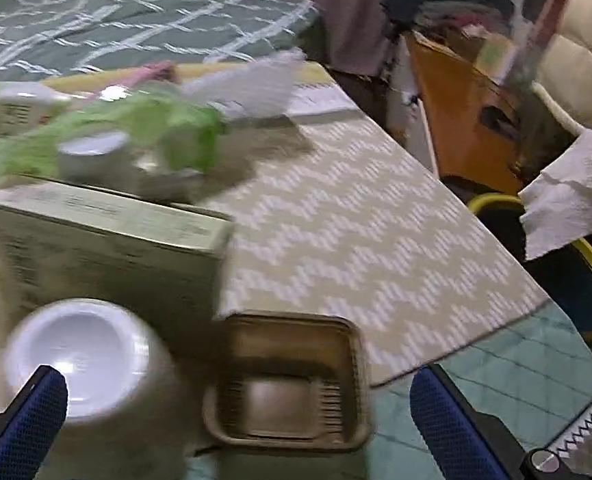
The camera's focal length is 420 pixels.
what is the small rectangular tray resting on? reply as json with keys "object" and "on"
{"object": "tray", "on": "table"}
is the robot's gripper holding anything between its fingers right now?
no, there's nothing between the gripper's fingers.
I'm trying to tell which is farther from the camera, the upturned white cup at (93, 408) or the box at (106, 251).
box
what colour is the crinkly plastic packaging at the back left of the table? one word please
green
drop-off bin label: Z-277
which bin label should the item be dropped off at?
it should go to the bin labelled Z-277.
